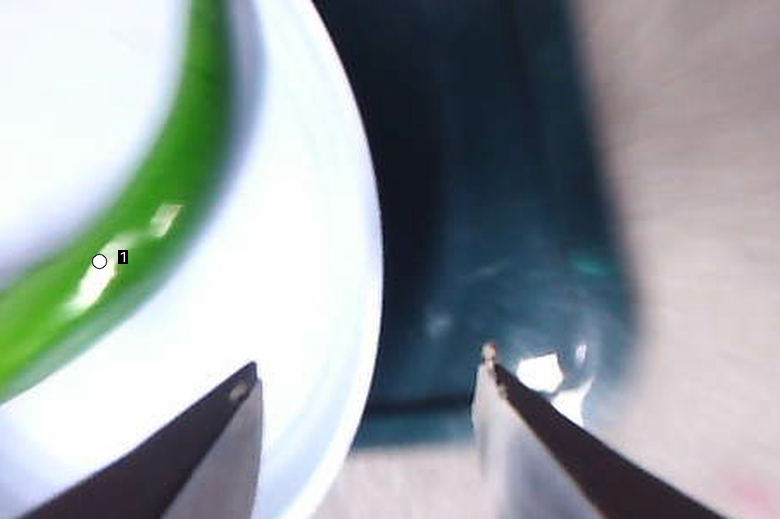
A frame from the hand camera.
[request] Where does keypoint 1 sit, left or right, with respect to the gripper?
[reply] Pretty sure it's left.
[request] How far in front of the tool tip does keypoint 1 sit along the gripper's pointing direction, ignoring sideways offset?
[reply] About 7.0cm, forward only.
